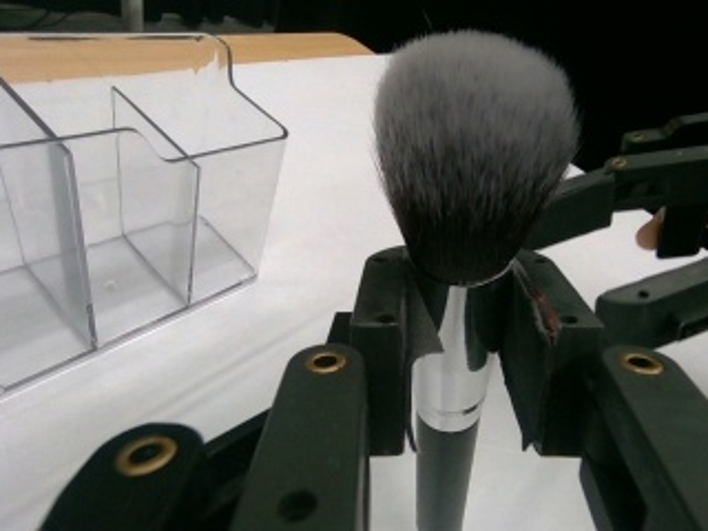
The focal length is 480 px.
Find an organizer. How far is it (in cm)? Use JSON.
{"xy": [109, 160], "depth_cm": 14.3}
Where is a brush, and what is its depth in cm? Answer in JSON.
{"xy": [476, 129], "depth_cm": 6.8}
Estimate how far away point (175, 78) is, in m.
0.207
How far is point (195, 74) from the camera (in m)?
0.211
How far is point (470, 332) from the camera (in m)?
0.092
